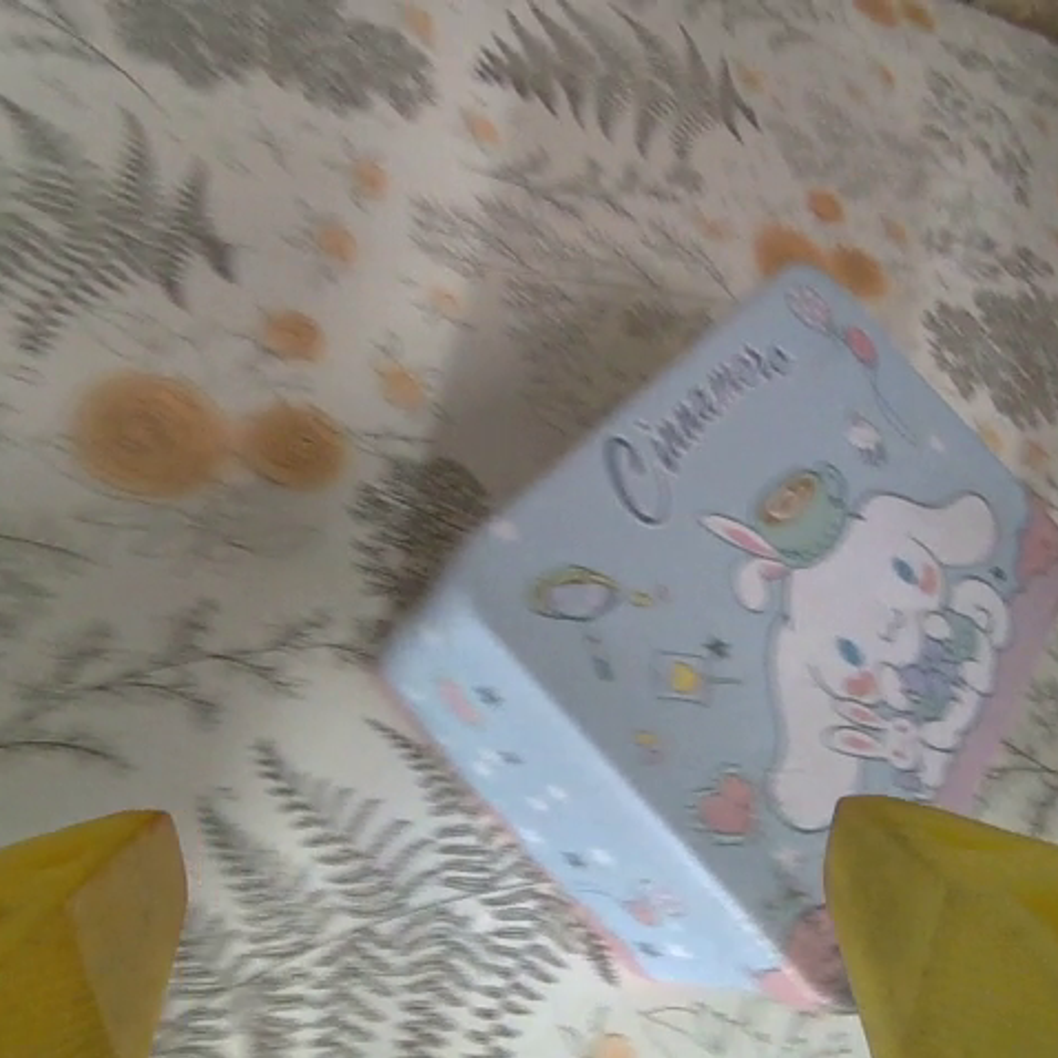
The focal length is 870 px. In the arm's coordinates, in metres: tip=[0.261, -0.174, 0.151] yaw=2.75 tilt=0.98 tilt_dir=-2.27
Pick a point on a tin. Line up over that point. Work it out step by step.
Tin: pixel (769, 662)
Where the gripper would land: (274, 911)
Offset right in the picture ≈ 0.095 m
Offset up in the picture ≈ 0.050 m
Picture right, in the arm's axes = (cos(yaw), sin(yaw)) = (cos(2.75), sin(2.75)) = (-0.924, 0.382)
Picture up, in the arm's axes = (-sin(yaw), cos(yaw)) = (-0.382, -0.924)
Move = offset right × picture right + offset up × picture up = 0.095 × (-0.924, 0.382) + 0.050 × (-0.382, -0.924) = (-0.107, -0.010) m
New position = tip + move = (0.261, -0.174) + (-0.107, -0.010) = (0.154, -0.184) m
Distance to move = √((-0.107)² + (-0.010)²) = 0.107 m
Lined up before moving (within 0.02 m)? 0.107 ≥ 0.02, so no
